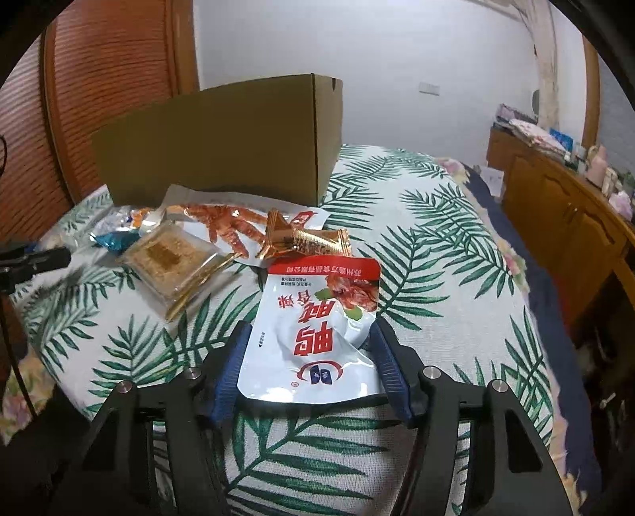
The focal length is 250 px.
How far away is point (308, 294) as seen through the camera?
0.121 metres

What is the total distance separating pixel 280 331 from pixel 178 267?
8.7 cm

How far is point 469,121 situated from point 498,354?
216.6 centimetres

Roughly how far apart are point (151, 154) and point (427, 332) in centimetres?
29.4

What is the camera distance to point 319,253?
134 millimetres

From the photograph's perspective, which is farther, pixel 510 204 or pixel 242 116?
pixel 510 204

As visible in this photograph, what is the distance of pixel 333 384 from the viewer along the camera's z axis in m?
0.087

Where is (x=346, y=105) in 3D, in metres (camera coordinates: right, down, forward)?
(0.239, -1.220, 1.678)

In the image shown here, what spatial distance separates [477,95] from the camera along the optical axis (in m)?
1.329

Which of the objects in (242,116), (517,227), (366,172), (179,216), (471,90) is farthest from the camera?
(471,90)

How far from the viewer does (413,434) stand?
0.263ft

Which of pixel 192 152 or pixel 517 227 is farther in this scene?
pixel 517 227

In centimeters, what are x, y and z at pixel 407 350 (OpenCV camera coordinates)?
(3.6, 3.6, 8.7)

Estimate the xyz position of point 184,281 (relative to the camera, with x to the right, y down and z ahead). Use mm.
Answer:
(-81, 14, 133)

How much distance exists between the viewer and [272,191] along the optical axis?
216 mm

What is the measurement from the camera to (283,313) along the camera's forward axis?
0.374 feet

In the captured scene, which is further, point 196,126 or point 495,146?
point 495,146

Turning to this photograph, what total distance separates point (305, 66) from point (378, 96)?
2.057 feet

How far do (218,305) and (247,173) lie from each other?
125 mm

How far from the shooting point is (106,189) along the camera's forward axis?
0.356 m

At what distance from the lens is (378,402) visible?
0.311ft

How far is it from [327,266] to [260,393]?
0.072 meters

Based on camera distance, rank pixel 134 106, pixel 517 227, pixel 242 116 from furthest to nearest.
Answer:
pixel 517 227
pixel 134 106
pixel 242 116
